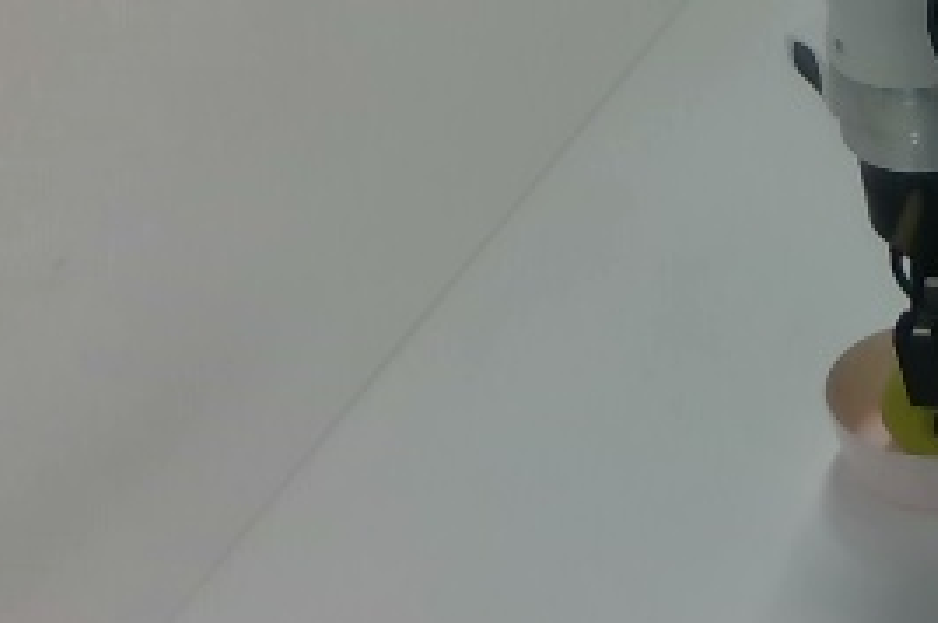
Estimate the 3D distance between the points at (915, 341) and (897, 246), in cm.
4.6
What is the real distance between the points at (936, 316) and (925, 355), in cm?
1.9
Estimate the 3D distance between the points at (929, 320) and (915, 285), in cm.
2.1
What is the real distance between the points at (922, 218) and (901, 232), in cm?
1.6
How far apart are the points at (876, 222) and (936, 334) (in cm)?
6.1
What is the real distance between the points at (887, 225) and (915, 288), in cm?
3.4
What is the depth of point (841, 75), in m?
0.943
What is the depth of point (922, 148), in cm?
94.6
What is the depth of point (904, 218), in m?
0.986
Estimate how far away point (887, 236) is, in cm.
100.3
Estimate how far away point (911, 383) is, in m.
1.019
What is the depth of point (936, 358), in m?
0.998
